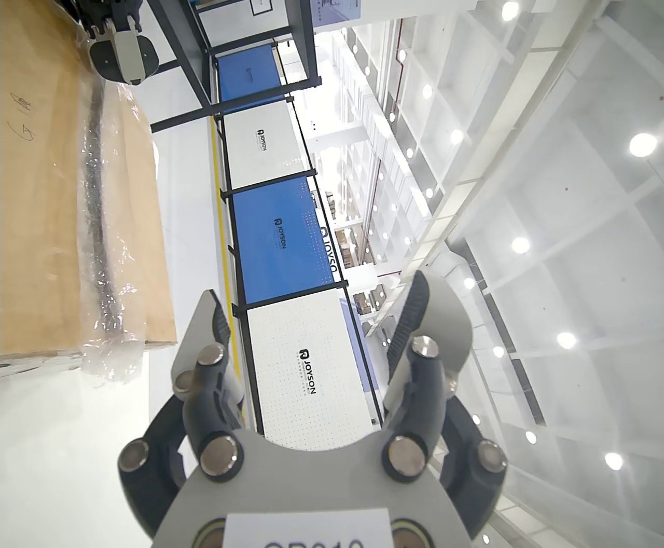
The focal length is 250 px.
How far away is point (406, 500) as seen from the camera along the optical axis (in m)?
0.052

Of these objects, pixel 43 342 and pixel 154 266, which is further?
pixel 154 266

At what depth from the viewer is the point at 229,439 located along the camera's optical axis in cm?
6.0

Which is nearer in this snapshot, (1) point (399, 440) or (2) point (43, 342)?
(1) point (399, 440)

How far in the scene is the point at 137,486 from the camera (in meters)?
0.064

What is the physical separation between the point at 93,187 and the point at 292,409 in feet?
7.502

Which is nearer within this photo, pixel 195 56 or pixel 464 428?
pixel 464 428

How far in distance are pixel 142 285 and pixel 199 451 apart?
24.2 cm

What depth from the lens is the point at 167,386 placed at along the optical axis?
4.360 feet

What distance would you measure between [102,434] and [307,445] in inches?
81.71

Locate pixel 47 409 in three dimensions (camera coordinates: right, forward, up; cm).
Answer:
(-31.7, 27.1, -15.1)

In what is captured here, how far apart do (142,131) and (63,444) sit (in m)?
0.394

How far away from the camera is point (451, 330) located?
0.085 meters

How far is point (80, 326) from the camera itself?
16.8cm

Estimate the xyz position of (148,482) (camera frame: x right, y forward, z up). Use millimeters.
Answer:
(-46, 65, -55)

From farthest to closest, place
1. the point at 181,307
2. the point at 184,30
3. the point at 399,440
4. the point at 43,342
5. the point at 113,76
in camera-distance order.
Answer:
the point at 181,307 > the point at 184,30 > the point at 113,76 > the point at 43,342 > the point at 399,440

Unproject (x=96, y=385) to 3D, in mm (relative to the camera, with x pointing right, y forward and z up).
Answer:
(-317, 343, -152)

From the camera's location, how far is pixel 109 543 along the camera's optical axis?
0.936ft

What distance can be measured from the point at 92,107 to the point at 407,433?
0.335 metres

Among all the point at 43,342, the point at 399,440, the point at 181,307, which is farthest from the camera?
the point at 181,307

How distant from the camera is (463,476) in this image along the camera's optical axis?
0.063m

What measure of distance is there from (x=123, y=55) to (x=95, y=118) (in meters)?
0.062

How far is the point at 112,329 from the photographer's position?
19.4cm
